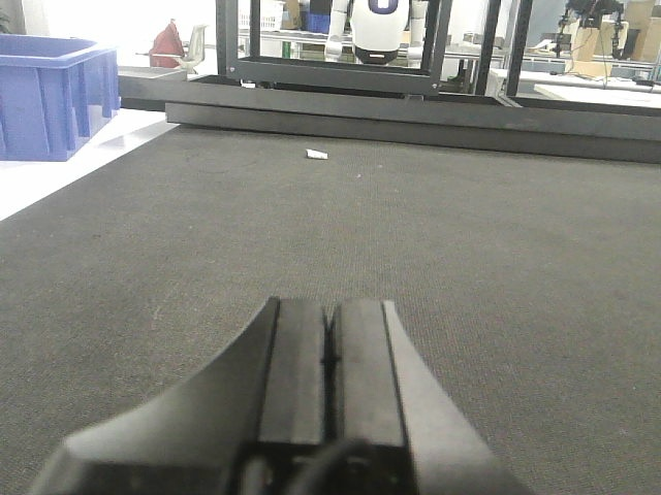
From where the picture was taken, the spot at (234, 164) is about 76.3 centimeters away.
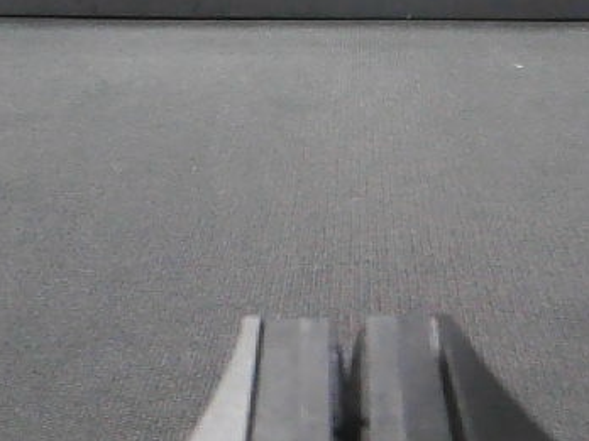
From where the picture was taken, the spot at (291, 56) is about 79.5 centimeters away.
